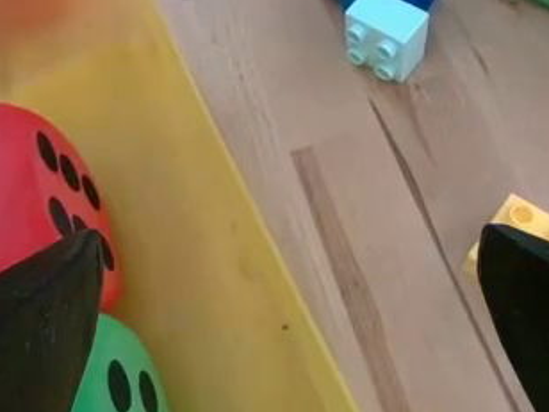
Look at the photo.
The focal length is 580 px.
The depth at point <325, 330> is nine inches.
The range from the camera to point <498, 38> is eleven inches.
Of point <18, 309> and point <134, 109>, the one sitting further away is point <134, 109>.
From the look of it, point <186, 188> is eleven inches from the camera.
In camera coordinates, point <180, 341> has a depth of ten inches.
